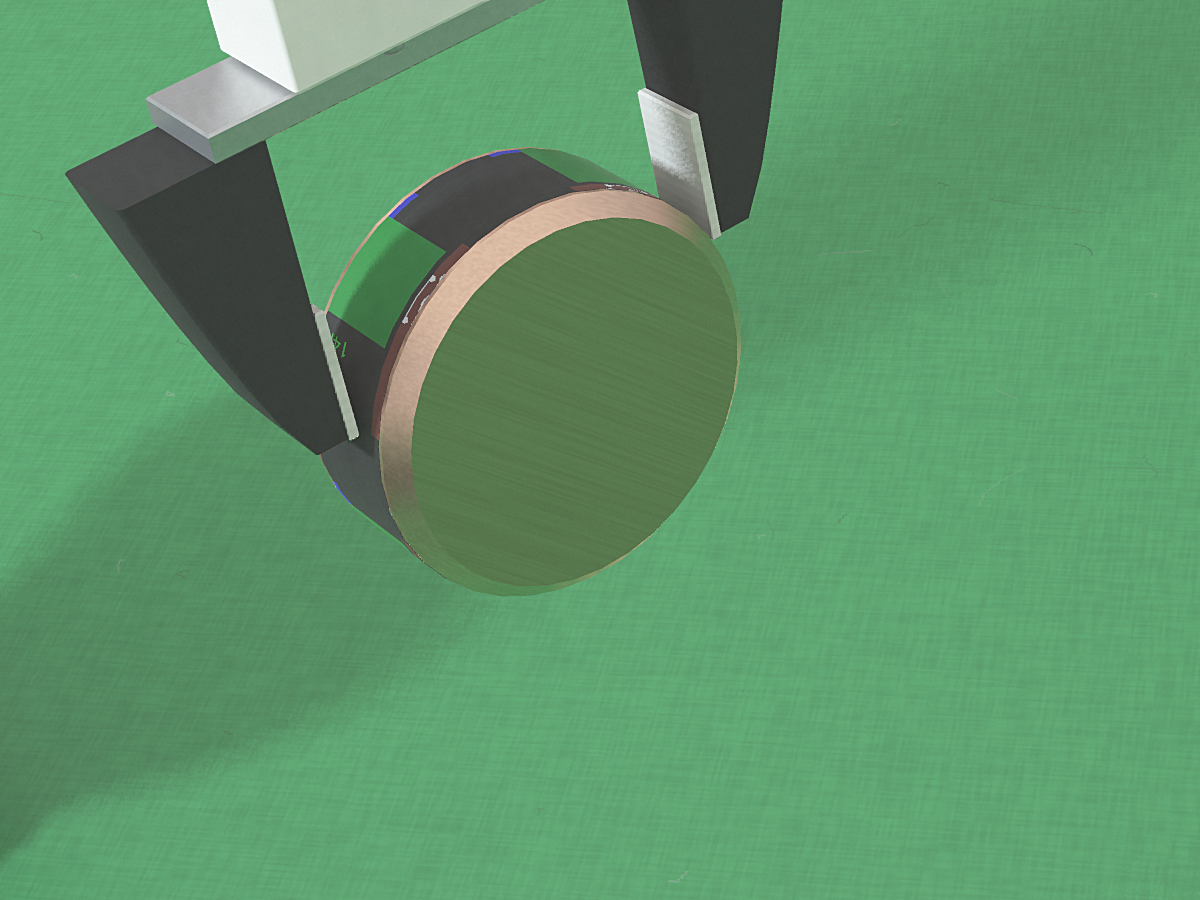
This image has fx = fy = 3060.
farther target (the can at (530,369), the spot at (197,30)): spot at (197,30)
nearer to lens (the spot at (1028,162) / the spot at (522,586)): spot at (522,586)
the spot at (638,134) depth (centimetres): 107.2
camera-nearest of the spot at (369,96) and the spot at (529,404): spot at (529,404)
3D dist the can at (530,369) to the spot at (1028,162) (centimetres): 47.5
the spot at (683,141) range from camera (centimetres): 60.0
